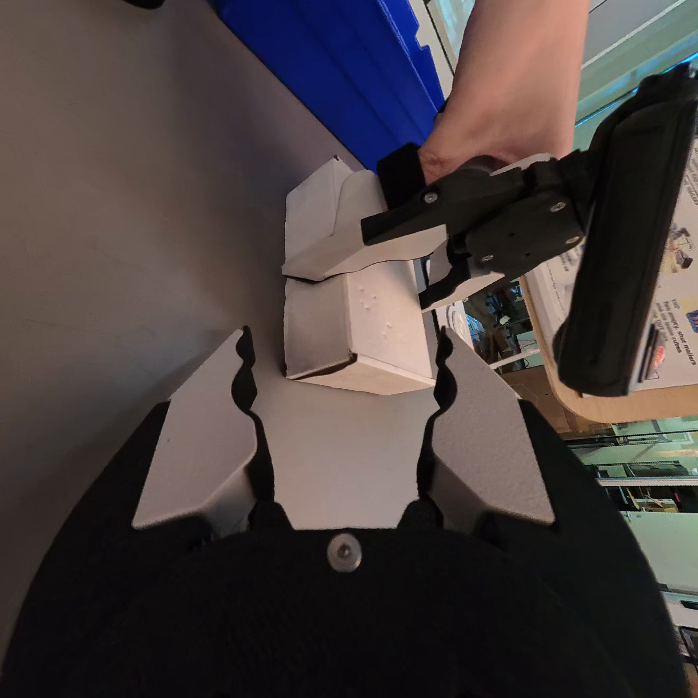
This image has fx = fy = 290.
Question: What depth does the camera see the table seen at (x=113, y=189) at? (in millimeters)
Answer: The depth is 136 mm.

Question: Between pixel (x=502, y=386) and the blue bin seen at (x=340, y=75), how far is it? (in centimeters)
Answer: 32.8 cm or so.

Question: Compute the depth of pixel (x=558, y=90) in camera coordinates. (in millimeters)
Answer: Estimated at 136 mm.

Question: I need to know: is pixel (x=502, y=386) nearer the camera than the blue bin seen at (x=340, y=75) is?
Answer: yes

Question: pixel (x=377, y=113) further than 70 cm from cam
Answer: no

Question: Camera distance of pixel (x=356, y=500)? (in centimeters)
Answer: Pixel (x=356, y=500) sits about 20.6 cm away.

